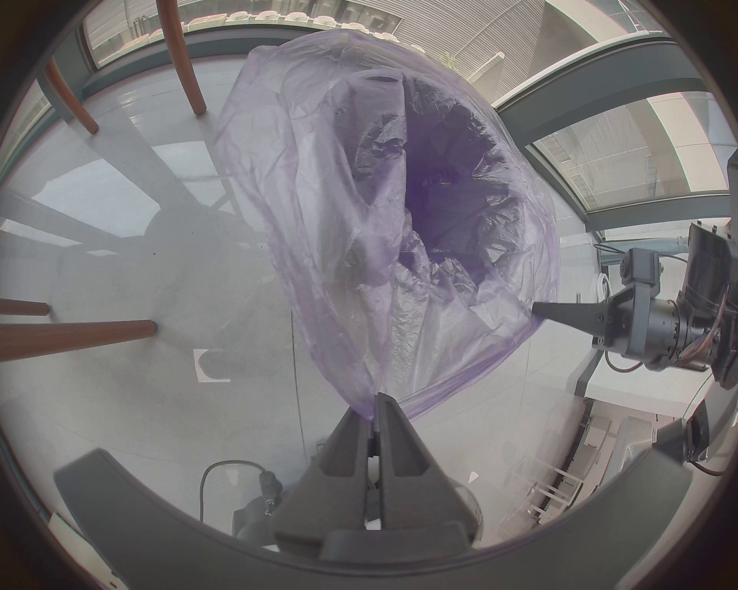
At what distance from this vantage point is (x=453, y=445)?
0.476m

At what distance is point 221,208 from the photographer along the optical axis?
264 millimetres

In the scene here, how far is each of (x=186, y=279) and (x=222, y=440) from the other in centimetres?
29.3

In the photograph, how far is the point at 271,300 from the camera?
0.302 meters

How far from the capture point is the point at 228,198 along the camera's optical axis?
10.52 inches

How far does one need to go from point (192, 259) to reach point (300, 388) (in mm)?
280

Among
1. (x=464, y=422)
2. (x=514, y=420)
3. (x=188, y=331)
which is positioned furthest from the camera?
(x=514, y=420)

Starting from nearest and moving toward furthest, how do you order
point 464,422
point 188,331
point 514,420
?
point 188,331, point 464,422, point 514,420

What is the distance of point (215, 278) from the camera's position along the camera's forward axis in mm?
266

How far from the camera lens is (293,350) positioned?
0.316m

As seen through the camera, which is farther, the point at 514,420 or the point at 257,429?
the point at 514,420

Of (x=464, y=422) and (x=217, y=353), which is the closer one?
(x=217, y=353)

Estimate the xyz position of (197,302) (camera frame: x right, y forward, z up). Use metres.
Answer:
(-0.269, 0.255, -0.010)

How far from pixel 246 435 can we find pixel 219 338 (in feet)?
0.614

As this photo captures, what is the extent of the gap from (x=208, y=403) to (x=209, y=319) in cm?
14.8

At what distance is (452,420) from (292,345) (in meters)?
0.465

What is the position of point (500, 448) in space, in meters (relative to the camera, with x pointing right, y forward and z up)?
(0.536, 0.594, -0.625)

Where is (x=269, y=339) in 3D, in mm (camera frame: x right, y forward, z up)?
(-161, 301, -72)

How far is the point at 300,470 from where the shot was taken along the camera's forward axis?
31.5 centimetres

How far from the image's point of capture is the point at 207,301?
262 mm

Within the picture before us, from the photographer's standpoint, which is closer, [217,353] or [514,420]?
[217,353]

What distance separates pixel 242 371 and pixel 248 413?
81 mm

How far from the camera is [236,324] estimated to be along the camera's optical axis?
0.280 metres
